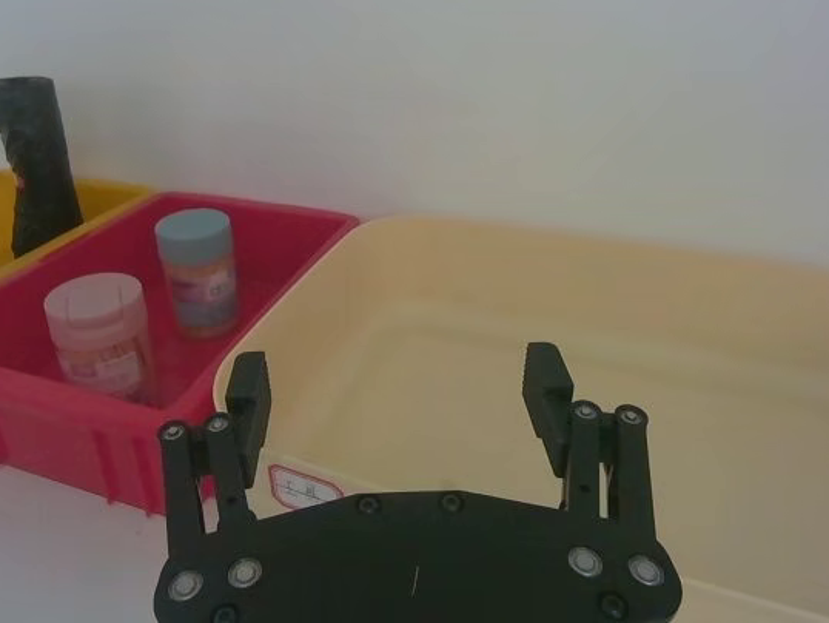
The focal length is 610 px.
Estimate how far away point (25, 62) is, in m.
0.51
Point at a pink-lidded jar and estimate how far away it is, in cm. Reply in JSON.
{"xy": [102, 332], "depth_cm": 31.1}
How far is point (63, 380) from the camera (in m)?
0.38
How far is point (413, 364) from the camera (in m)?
0.41
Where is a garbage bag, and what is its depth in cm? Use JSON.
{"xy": [30, 167], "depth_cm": 45.0}
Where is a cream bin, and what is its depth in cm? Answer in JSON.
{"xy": [572, 241], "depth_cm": 40.0}
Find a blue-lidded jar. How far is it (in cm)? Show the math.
Pixel: (194, 270)
Opposite edges: (192, 208), (204, 334)
Span in the image = √((204 - 192)² + (334 - 208)²) = 127 px
Real span ≈ 8.7 cm
Depth = focal length · real span / span in the image = 610 · 8.7 / 127 = 41.8 cm
